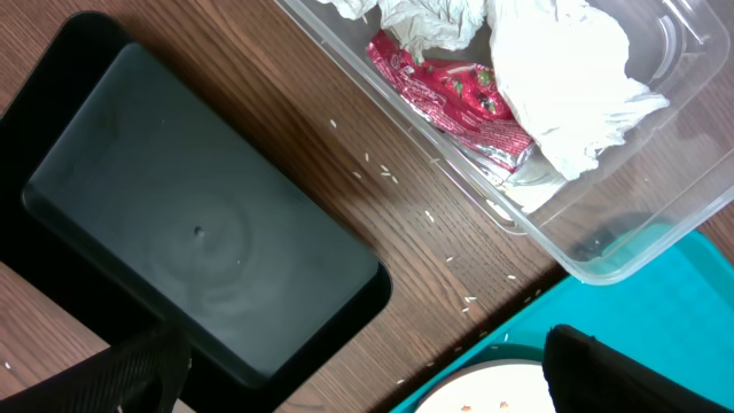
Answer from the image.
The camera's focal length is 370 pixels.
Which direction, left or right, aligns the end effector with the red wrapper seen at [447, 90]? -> Right
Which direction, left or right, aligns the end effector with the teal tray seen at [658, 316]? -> Right
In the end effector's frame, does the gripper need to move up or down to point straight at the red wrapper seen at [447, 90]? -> Up
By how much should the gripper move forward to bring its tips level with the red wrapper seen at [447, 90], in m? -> 0.170 meters
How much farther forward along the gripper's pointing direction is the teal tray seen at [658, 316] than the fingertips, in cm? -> 15.2 centimeters
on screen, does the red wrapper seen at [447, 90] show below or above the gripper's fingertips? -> Above
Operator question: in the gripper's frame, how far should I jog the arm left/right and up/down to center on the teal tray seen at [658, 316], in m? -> 0.229 meters to the right and 0.132 meters down
